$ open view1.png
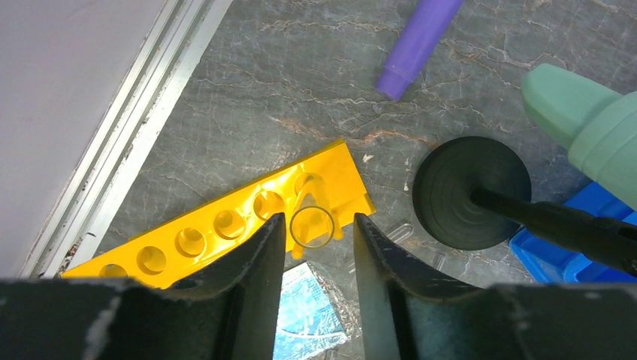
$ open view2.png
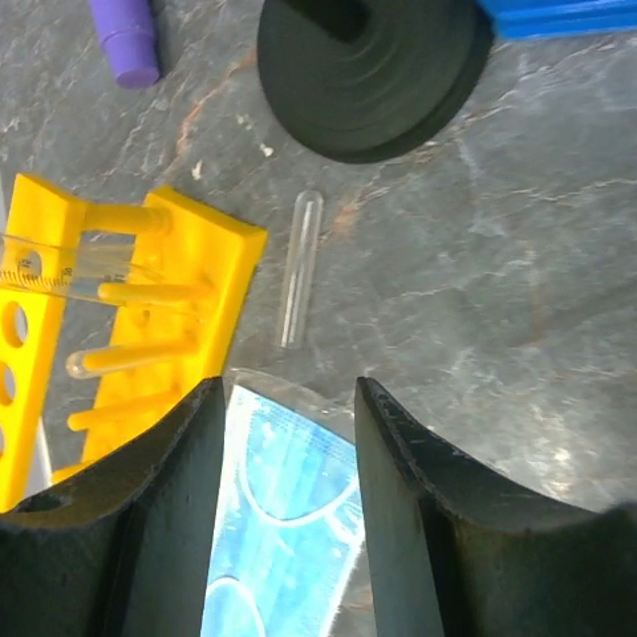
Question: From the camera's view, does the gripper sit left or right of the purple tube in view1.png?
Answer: left

